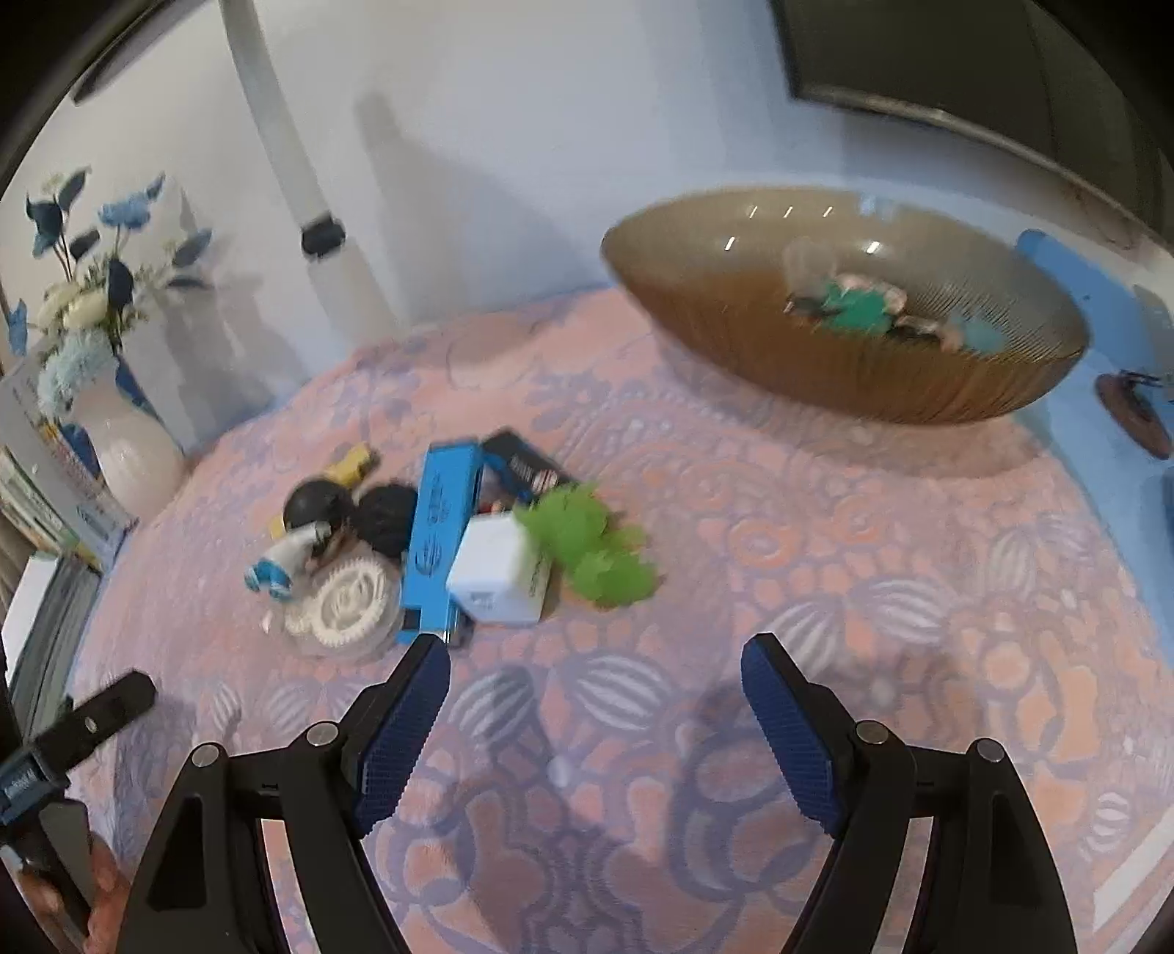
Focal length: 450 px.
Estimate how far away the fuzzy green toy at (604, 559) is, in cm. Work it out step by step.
Real size ≈ 4.6 cm
Edges: (550, 490), (638, 601)
Size in the image = √((638 − 550)² + (601 − 490)²) = 142 px
Depth = focal length × real size / size in the image = 450 × 4.6 / 142 = 14.6 cm
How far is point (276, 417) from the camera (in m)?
0.31
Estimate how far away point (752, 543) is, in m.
0.15
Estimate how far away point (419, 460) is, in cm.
23.3
